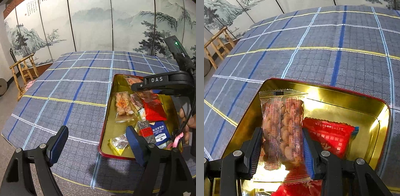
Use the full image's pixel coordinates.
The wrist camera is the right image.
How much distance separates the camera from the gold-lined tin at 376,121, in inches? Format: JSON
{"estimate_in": 5.5}
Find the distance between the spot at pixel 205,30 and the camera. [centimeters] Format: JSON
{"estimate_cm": 184.7}
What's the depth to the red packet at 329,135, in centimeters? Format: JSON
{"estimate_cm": 12.2}
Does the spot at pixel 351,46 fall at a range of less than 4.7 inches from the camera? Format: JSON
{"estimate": false}
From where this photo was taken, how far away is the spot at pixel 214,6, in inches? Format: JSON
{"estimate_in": 35.1}
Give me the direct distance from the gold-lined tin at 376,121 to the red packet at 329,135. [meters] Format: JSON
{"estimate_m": 0.076}
